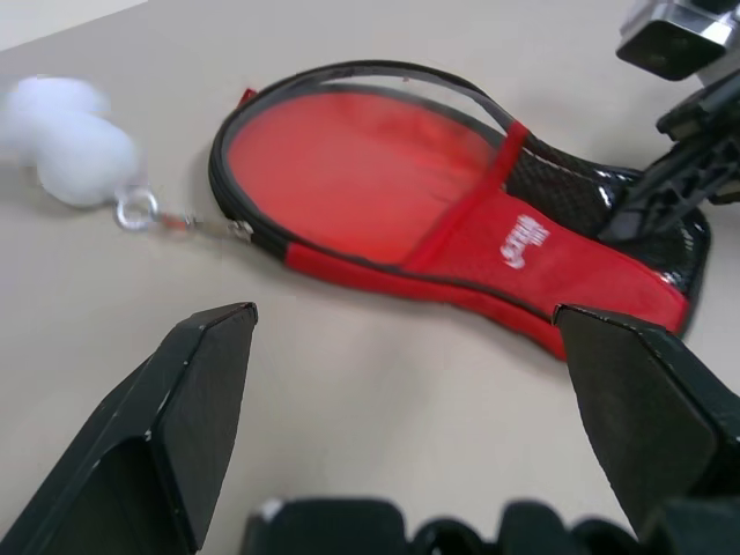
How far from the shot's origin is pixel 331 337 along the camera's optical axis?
193mm

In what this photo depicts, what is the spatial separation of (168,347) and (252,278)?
136mm

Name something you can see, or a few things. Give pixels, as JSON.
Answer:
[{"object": "paddle", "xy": [347, 162]}]

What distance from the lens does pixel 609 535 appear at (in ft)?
0.178

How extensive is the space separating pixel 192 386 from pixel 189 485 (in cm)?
1.4

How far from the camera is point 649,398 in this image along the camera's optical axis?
0.232 ft

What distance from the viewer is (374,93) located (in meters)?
0.306

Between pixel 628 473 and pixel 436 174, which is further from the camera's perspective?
pixel 436 174

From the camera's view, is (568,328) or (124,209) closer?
(568,328)

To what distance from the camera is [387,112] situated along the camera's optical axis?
0.295 metres

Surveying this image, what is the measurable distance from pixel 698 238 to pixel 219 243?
248mm

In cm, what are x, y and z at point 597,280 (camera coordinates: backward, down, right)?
(-22.3, 0.1, 11.0)

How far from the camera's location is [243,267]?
0.209 m

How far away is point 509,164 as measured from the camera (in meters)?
0.266

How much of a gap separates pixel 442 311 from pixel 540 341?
0.146 feet

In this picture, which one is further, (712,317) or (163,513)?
(712,317)

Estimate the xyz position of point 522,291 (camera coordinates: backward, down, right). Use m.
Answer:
(-0.213, 0.006, 0.070)

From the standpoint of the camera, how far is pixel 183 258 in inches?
8.25
